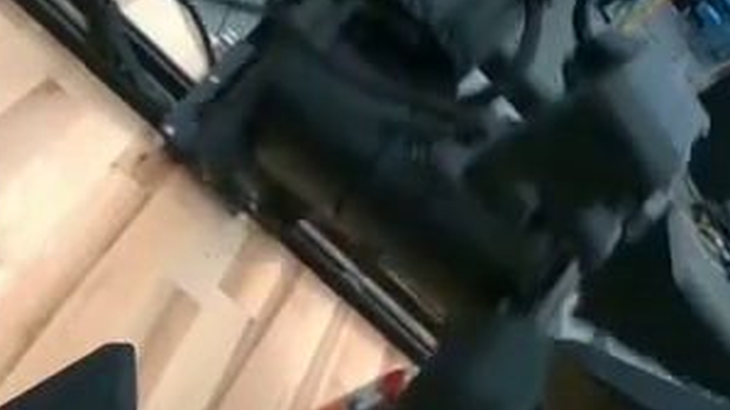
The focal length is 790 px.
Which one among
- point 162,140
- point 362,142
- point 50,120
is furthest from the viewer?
point 162,140

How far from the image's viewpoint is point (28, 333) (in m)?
0.539

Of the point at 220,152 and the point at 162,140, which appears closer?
the point at 220,152

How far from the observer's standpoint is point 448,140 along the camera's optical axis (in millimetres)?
273

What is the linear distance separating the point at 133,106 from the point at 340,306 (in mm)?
282

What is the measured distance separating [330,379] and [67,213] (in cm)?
28.3

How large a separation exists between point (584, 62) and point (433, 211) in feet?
0.215

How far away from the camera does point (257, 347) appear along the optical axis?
2.256 ft

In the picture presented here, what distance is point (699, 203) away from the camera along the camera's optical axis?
4453 millimetres

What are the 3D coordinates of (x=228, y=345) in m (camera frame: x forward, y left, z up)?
(0.663, 0.118, -0.120)

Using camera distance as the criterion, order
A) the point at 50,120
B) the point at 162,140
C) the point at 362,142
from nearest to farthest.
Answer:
1. the point at 362,142
2. the point at 50,120
3. the point at 162,140

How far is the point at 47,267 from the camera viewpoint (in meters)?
0.579

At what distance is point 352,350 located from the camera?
0.774 meters

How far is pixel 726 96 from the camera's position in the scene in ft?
15.140

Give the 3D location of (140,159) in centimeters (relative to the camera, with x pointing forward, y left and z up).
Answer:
(70.5, 20.6, 4.1)

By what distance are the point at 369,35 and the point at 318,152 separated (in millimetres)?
49

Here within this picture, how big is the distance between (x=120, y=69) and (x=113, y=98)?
28 millimetres

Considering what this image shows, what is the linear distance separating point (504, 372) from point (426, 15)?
0.130m

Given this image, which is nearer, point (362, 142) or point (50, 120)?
point (362, 142)

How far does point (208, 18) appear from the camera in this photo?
88.7 cm

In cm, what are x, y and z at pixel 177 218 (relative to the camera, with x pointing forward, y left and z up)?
(69.9, 17.1, -1.2)

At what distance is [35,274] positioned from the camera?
22.36 inches
